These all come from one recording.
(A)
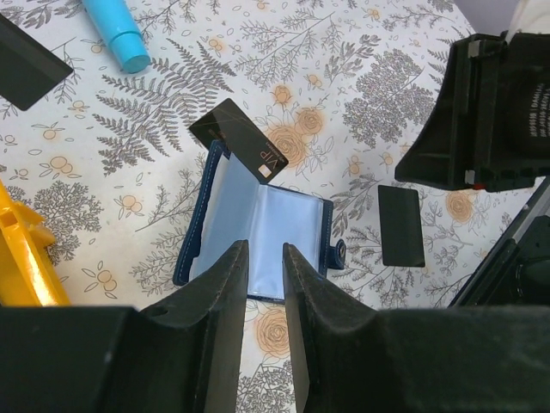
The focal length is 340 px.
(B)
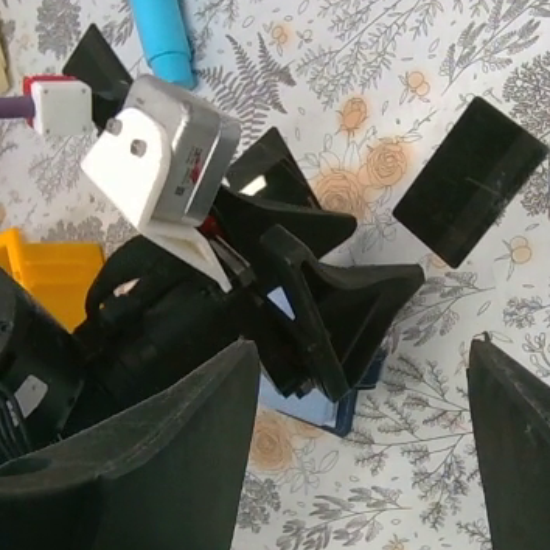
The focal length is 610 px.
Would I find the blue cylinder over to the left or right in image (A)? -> Left
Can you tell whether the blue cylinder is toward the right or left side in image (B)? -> Left
